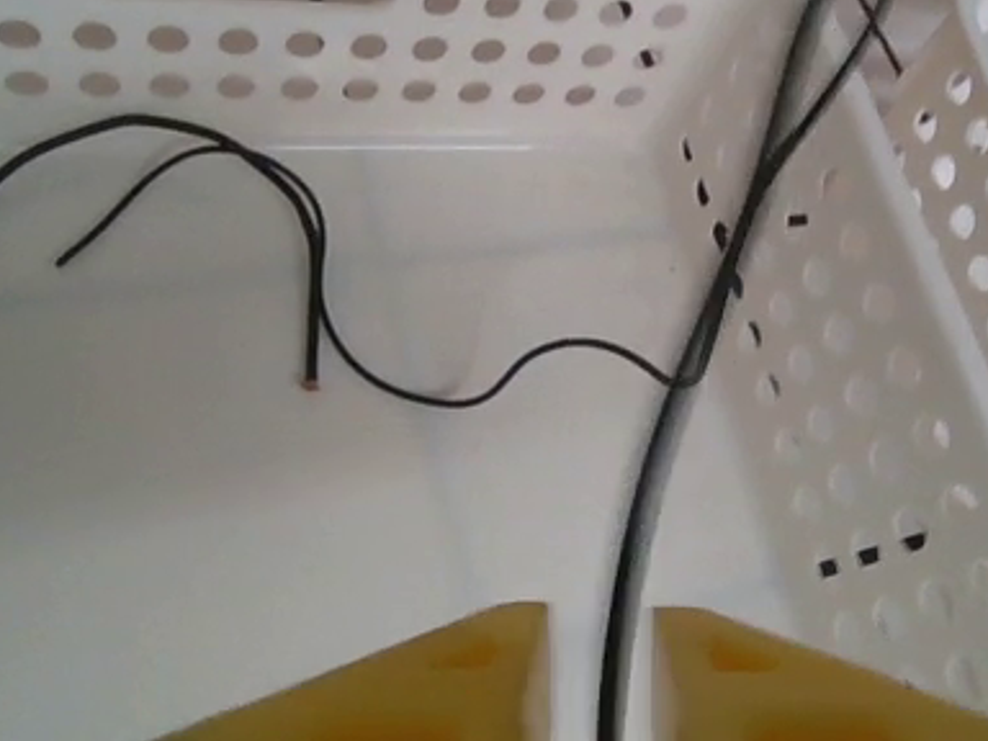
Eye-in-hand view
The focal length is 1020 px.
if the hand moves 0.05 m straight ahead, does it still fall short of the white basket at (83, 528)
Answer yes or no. yes
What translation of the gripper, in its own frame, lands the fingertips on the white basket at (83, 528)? 4.0 in left, 2.5 in down, 3.6 in forward
